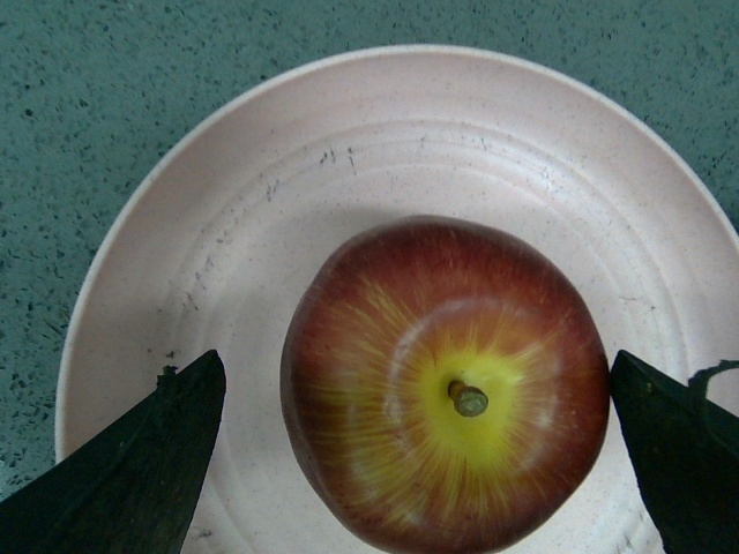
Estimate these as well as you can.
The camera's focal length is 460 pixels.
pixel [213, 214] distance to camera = 0.148 meters.
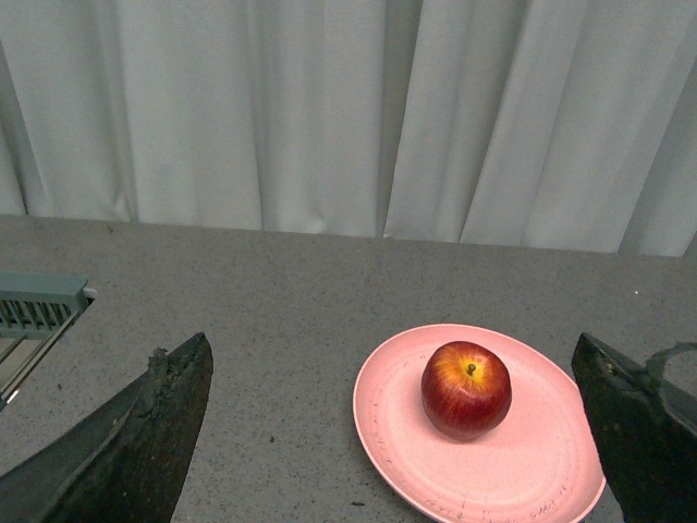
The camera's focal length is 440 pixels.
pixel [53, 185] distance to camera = 0.691 meters.
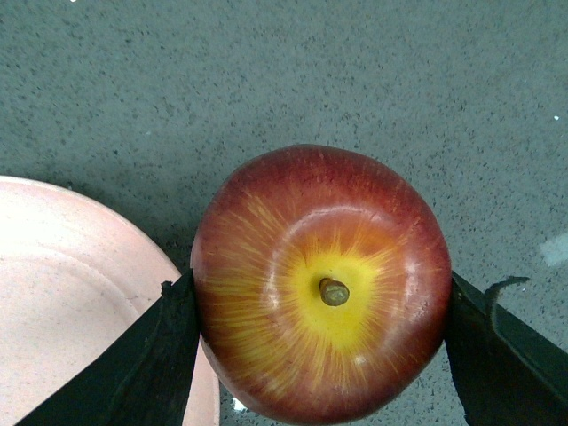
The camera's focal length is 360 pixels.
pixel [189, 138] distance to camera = 0.225 meters.
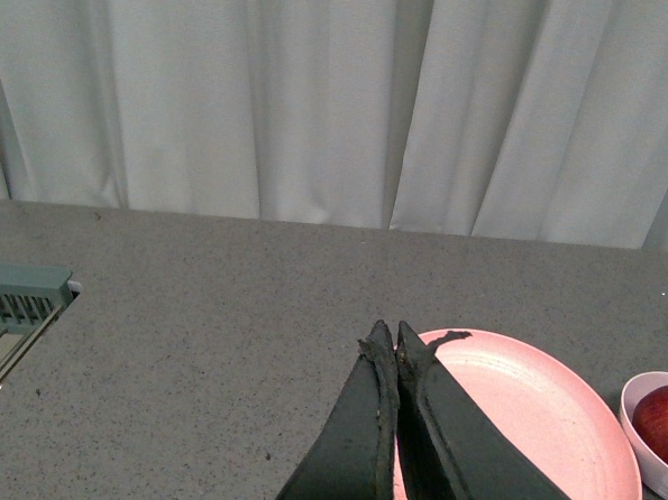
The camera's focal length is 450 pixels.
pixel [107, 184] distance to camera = 0.699 meters.
